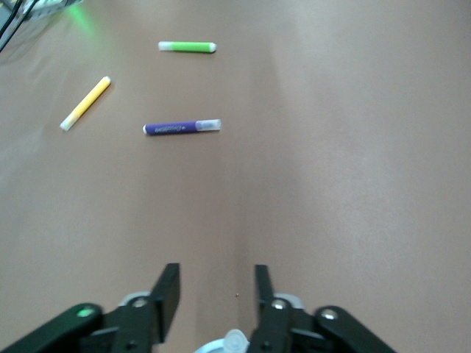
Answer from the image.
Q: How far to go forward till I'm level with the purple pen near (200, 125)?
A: 276 millimetres
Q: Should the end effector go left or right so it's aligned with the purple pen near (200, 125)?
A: Left
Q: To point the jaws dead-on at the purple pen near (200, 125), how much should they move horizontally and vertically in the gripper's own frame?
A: Left: 41 millimetres; up: 107 millimetres
